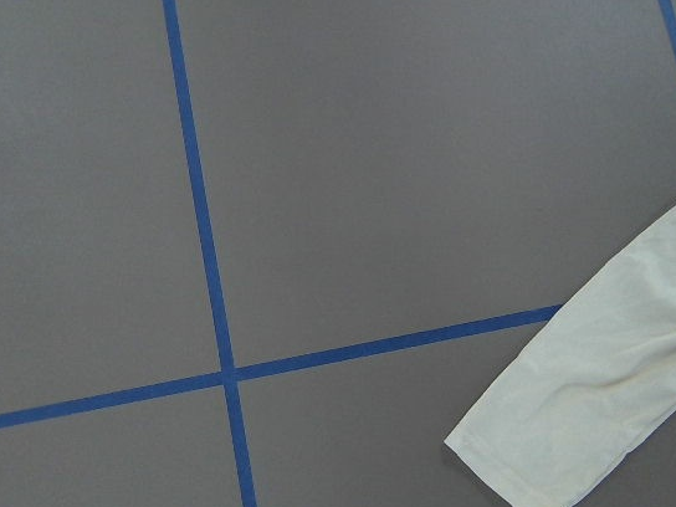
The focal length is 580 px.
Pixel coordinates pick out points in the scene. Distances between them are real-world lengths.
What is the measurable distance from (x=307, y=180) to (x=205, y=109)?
3.91 inches

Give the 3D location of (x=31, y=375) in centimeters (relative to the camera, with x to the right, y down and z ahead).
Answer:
(-22.7, 9.1, 43.1)

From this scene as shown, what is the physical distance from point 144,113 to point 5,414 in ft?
0.82

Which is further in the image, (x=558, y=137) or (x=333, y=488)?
(x=558, y=137)

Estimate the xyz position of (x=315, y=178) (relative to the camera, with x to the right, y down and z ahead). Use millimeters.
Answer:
(-18, -58, 452)

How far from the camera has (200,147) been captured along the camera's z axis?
18.02 inches

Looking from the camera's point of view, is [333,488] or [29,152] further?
[29,152]

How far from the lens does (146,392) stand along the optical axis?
1.401 ft

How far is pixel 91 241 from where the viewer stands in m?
0.45

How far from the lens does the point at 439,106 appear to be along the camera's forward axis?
460 millimetres

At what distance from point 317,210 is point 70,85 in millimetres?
222

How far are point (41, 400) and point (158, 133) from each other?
8.63 inches

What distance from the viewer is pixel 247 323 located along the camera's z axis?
1.425 ft

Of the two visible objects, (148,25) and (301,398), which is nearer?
(301,398)

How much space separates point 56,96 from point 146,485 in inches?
12.13

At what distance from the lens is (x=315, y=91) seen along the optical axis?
46.4 centimetres

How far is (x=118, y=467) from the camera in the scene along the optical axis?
0.42m

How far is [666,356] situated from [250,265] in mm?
317

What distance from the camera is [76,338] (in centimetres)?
43.5

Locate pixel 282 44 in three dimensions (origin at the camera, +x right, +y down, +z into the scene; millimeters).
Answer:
(-44, -168, 471)

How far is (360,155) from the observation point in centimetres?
45.4
